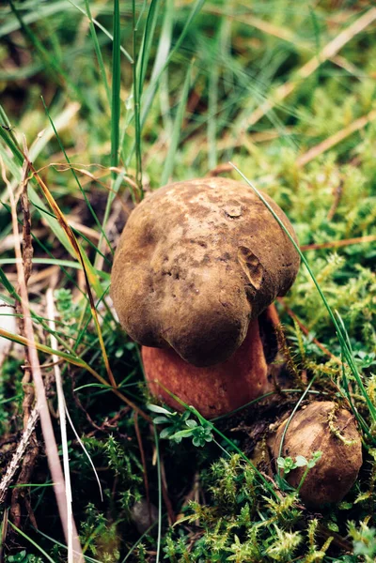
> Of the spot at (368, 232) and the small green plant at (181, 426), which one is farther from the camera?
the spot at (368, 232)
> Depth of the large brown mushroom at (202, 288) from the viewer?
27.2 centimetres
> distance from camera to the mushroom stem at (211, 378)?
30.5 centimetres
> What's the depth to the spot at (241, 400)?
31.1 centimetres
> Has the spot at (300, 208) got more than 80 centimetres of space between it and the camera? Reply YES or NO.
NO
> distance camera the spot at (321, 370)
31.3 centimetres
> how far away is the small green plant at (181, 426) from the mushroom stem at (211, 378)
2.7 centimetres
